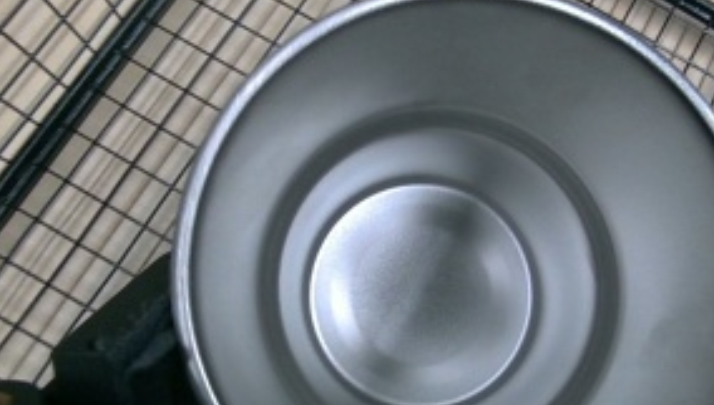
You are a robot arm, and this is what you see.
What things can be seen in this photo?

There is a round grey metal container, a black wire grid, a pale wood-look surface and a dark object at the lower left.

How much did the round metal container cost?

I can't tell its price from the photo.

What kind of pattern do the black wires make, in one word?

Grid

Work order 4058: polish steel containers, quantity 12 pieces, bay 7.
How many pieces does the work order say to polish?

The work order says to polish 12 pieces.

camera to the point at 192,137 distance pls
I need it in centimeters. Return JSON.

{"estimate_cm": 17.3}

